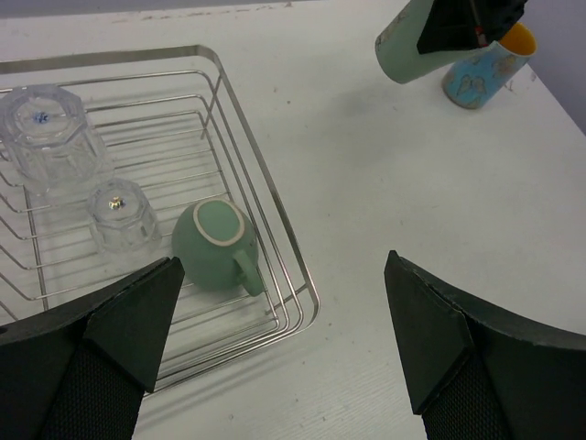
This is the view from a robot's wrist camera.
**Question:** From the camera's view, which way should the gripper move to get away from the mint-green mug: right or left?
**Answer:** right

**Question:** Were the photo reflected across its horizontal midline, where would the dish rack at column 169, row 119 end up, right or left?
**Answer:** left

